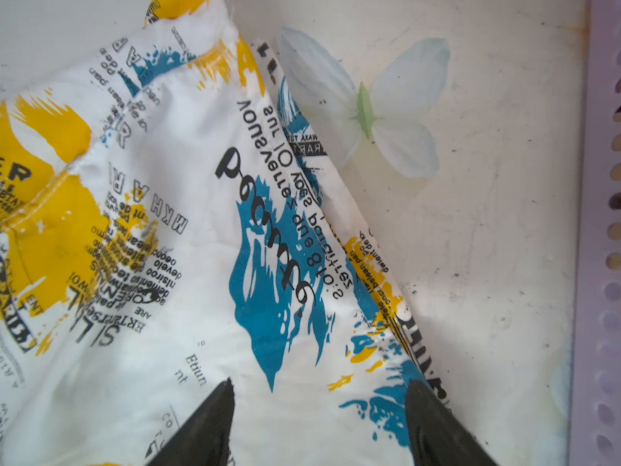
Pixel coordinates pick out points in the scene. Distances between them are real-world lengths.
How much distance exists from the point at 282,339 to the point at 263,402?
1.31 inches

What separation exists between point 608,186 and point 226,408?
0.687ft

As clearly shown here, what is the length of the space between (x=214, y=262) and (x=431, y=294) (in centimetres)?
12.4

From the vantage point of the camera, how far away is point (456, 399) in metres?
0.146

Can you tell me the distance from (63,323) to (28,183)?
0.067 metres

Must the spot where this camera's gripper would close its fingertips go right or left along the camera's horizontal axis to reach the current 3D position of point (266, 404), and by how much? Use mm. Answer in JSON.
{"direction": "left", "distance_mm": 26}

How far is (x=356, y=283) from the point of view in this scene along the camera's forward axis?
5.47 inches

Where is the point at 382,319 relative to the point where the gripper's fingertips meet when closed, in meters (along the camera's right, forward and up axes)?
(0.037, 0.046, 0.011)

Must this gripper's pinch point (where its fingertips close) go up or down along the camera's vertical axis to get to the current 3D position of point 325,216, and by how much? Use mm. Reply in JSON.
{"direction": "up", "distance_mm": 63}

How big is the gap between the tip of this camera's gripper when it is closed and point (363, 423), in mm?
66

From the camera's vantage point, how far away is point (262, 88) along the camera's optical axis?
143mm

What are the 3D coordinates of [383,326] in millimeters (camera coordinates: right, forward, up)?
(40, 137, -48)

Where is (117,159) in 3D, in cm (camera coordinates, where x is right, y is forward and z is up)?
(-9.3, 13.2, 3.3)

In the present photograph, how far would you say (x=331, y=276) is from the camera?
139 millimetres

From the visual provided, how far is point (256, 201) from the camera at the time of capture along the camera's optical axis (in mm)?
140

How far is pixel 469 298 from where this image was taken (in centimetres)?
15.0

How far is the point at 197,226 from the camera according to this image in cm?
13.8

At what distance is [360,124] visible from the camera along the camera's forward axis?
15.7 cm

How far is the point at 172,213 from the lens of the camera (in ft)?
0.446

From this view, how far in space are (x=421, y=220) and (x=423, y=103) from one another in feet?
0.217

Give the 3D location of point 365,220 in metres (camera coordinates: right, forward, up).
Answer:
(0.032, 0.150, 0.006)

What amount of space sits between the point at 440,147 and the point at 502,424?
15.8cm
